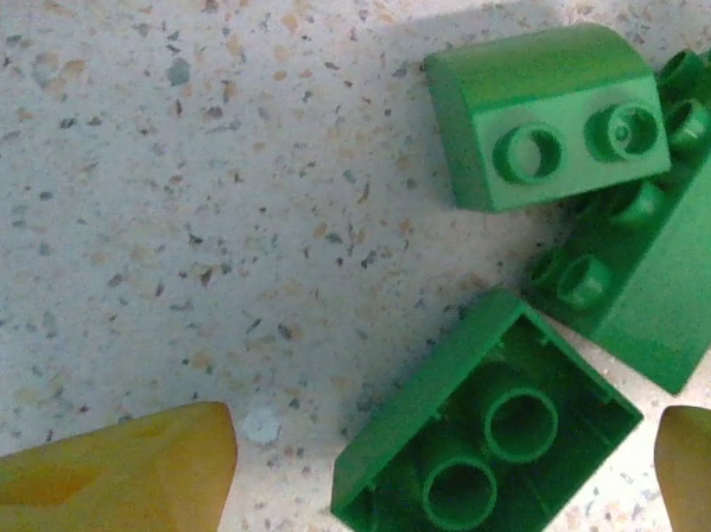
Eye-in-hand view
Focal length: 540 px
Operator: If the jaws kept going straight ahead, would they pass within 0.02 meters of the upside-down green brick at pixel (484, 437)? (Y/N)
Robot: Y
